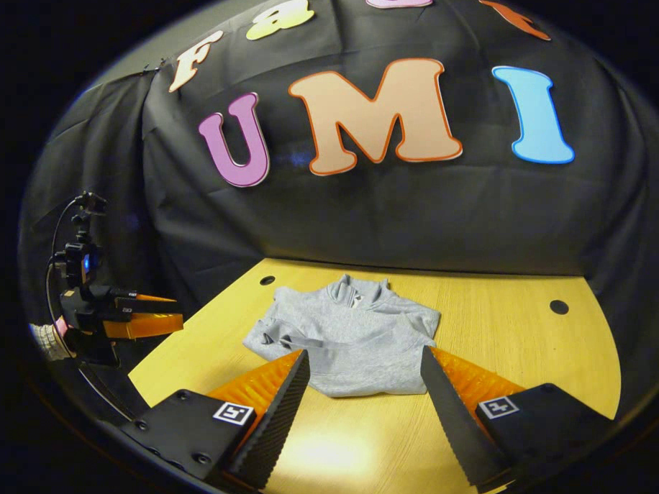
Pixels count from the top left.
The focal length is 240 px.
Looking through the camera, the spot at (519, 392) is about 50 millimetres away.
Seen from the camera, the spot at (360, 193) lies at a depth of 567 millimetres.
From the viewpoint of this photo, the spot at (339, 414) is 274 millimetres away.
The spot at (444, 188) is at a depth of 482 millimetres.
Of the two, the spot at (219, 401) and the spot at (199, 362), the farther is the spot at (199, 362).
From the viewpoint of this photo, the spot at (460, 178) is 457 millimetres away.
